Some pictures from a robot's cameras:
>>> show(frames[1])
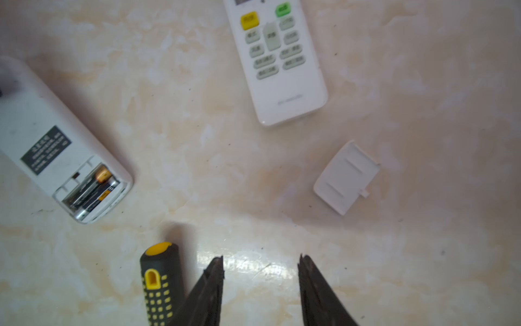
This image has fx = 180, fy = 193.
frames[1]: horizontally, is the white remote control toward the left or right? Left.
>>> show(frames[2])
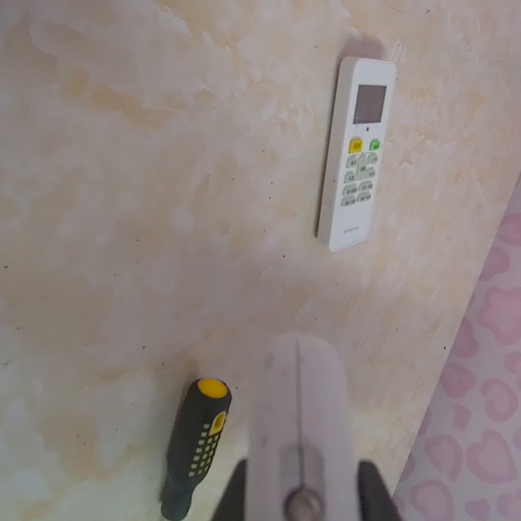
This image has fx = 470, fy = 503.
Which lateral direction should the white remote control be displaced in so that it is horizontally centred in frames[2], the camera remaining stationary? Left.
